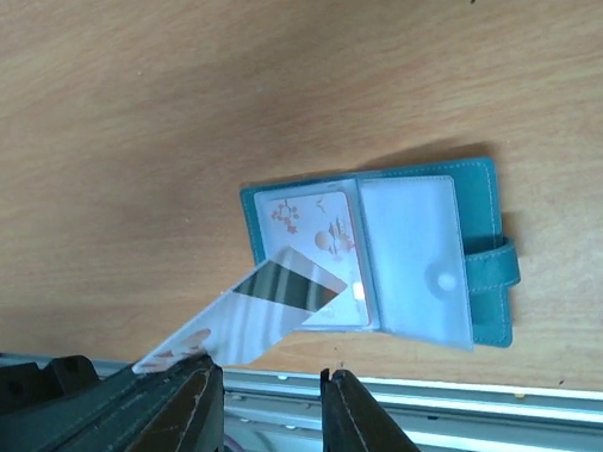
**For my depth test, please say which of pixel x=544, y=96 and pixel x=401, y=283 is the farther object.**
pixel x=401, y=283

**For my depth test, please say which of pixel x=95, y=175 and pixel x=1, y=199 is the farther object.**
pixel x=1, y=199

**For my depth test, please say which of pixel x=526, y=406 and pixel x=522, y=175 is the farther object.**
pixel x=526, y=406

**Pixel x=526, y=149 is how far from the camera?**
approx. 0.240m

